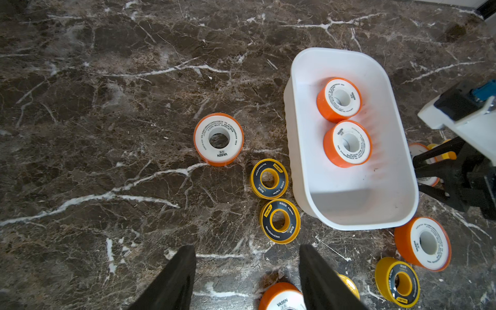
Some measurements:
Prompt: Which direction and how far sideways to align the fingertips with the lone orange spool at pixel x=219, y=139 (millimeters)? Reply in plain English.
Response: To line the gripper up with the lone orange spool at pixel x=219, y=139, it needs to move 42 mm to the left.

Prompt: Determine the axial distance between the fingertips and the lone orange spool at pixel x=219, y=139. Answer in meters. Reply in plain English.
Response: Only counting the approach direction, the lone orange spool at pixel x=219, y=139 is forward of the fingertip plane by 0.192 m.

